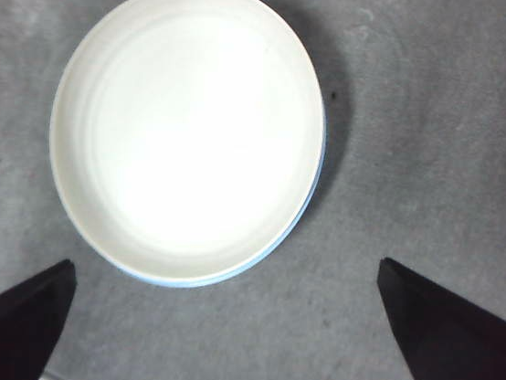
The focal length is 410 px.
Question: Exercise: find the lateral displacement from the fingertips to the stacked plates at (187, 130). [centimetres]
Answer: That's 3.0 cm left.

Question: how far forward must the claw go to be level with the stacked plates at (187, 130)
[centimetres]
Answer: Roughly 19.6 cm.

